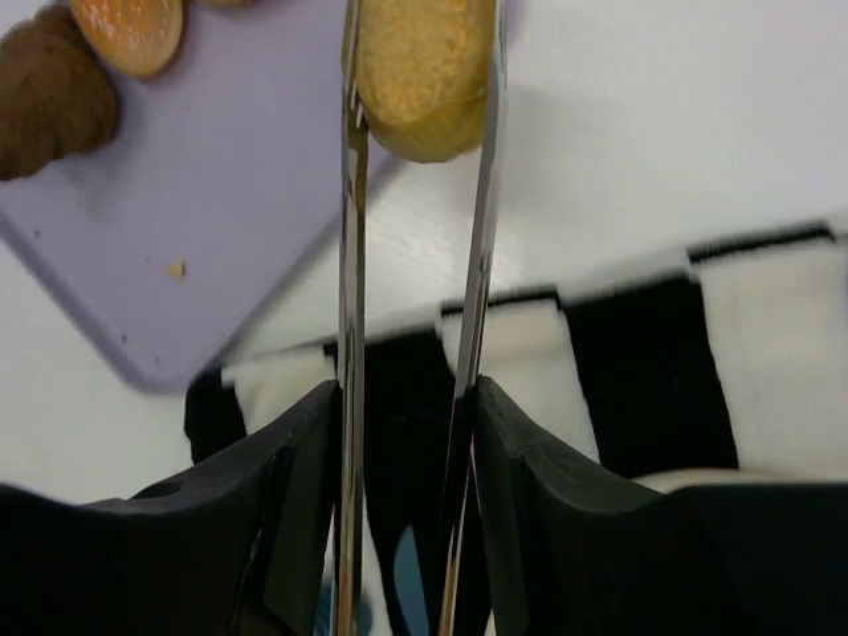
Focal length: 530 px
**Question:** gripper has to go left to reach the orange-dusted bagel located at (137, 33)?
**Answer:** yes

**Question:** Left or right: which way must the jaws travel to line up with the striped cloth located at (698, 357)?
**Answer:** I'm going with right.

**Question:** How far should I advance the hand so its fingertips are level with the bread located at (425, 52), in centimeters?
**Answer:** 6.6 cm in the pointing direction.

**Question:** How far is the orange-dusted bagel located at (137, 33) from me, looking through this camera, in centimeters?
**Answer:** 25.6 cm, roughly.

